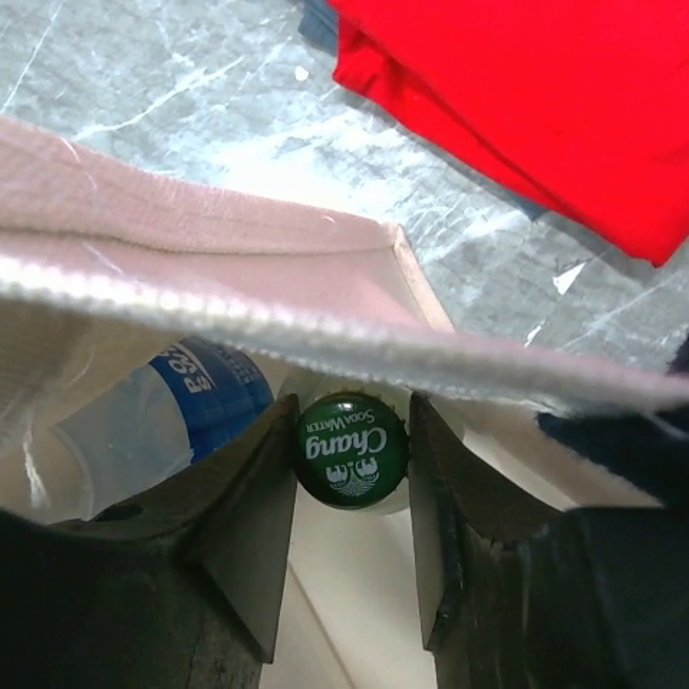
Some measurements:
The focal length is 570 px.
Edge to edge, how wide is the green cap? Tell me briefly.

Somewhere near 2.5 centimetres.

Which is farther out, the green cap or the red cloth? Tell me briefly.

The red cloth is the farther one.

